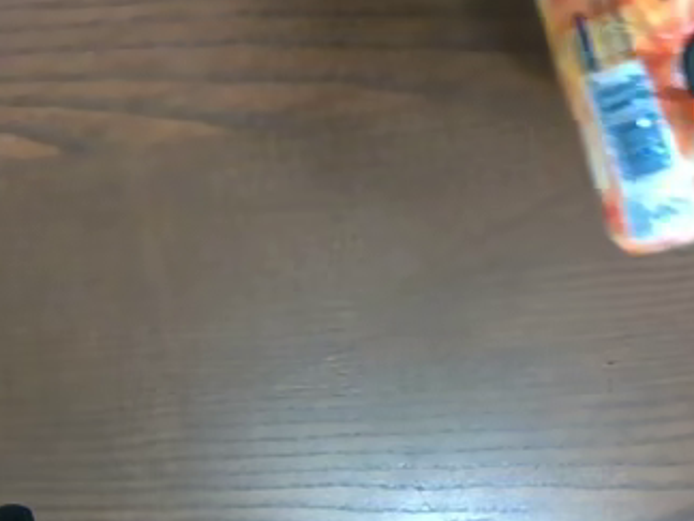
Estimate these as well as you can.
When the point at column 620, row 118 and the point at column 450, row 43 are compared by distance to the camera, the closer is the point at column 620, row 118.
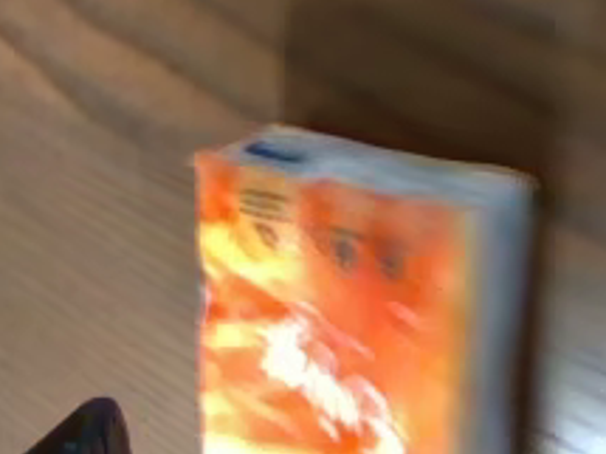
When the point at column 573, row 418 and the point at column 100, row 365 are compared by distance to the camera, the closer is the point at column 573, row 418.
